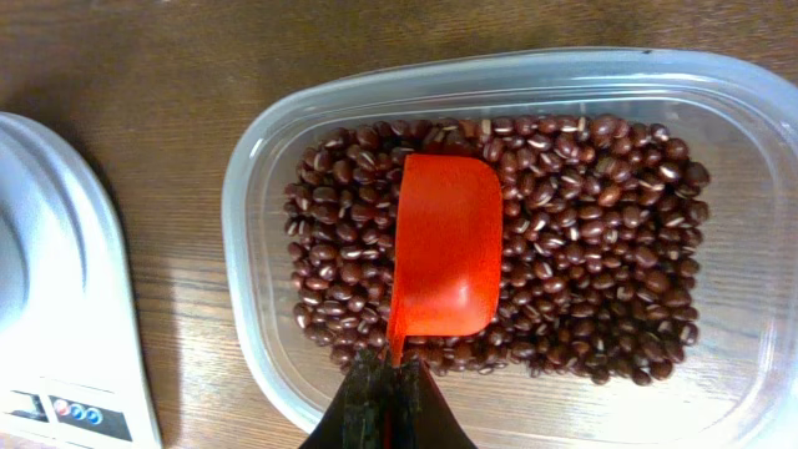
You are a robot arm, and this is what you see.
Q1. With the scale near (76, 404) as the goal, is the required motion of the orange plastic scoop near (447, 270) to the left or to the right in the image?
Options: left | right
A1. left

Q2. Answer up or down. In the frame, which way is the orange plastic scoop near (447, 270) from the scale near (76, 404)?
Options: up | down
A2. up

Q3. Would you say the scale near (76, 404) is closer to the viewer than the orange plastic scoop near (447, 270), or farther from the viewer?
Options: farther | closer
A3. farther

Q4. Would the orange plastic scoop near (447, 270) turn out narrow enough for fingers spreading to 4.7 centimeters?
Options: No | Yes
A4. Yes

